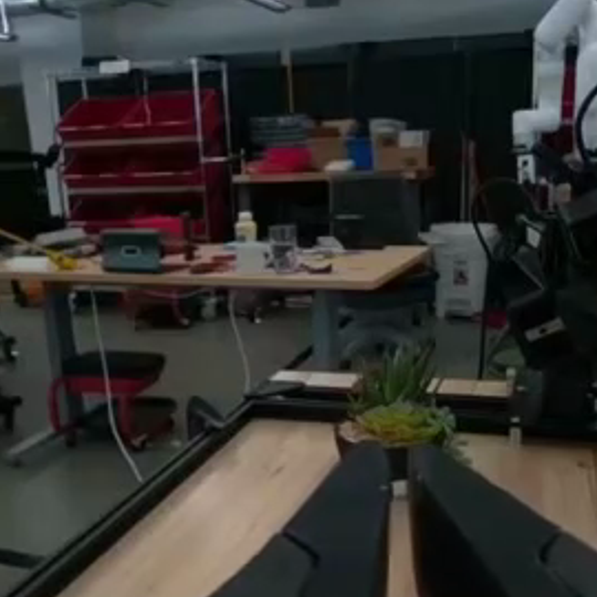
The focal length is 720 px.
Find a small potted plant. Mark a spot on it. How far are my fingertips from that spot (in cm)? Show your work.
Where the fingertips would meet: at (401, 484), depth ≈ 11.0 cm
Small potted plant: at (401, 421), depth ≈ 65.5 cm
Ahead = object depth − fingertip depth = 65.5 − 11.0 = 54.5 cm
Right of the fingertips ≈ 5.1 cm
Down from the fingertips ≈ 3.8 cm
Total distance = √(ahead² + right² + down²) = √(54.5² + 5.1² + 3.8²) = 54.9 cm
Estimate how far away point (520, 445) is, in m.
0.77
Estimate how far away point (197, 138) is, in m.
4.77
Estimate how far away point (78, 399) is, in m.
3.20
